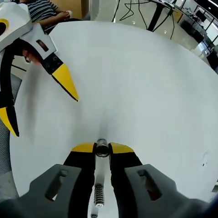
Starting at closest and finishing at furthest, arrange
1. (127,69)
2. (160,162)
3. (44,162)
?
(44,162) < (160,162) < (127,69)

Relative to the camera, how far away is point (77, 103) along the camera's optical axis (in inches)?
6.61

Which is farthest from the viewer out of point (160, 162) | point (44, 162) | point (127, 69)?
point (127, 69)

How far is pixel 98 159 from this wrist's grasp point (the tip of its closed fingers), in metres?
0.036

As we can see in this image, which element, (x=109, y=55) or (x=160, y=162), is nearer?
(x=160, y=162)

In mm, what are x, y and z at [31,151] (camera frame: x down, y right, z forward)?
(85, -146, 127)

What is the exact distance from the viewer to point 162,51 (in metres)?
0.245

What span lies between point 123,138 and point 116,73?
0.131 meters

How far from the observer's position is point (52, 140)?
5.60 inches

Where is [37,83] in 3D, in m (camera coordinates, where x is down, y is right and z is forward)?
(-0.056, -0.158, 0.165)

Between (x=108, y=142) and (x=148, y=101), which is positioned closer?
(x=108, y=142)

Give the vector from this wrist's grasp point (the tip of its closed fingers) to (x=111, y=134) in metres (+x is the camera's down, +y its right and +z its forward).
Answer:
(-0.013, 0.015, 0.035)

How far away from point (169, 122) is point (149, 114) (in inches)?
2.30

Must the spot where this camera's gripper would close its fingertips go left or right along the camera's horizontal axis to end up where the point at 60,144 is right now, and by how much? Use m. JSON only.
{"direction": "left", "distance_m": 0.073}

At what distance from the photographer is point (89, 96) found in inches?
6.88

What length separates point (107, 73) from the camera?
194 mm

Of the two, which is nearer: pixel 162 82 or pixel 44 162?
pixel 44 162

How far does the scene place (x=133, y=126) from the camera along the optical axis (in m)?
0.172

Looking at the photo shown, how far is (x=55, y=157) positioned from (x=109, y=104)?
0.459 feet

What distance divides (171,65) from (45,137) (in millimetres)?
377

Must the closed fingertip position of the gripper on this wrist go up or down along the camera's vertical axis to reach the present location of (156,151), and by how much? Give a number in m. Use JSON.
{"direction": "down", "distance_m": 0.029}

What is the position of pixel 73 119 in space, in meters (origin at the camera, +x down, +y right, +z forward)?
(0.019, -0.061, 0.159)

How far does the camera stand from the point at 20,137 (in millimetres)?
129

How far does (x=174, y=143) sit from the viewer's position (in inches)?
6.93

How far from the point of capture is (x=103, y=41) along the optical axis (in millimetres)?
221

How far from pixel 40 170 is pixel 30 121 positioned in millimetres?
102

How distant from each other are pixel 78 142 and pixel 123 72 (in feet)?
0.551
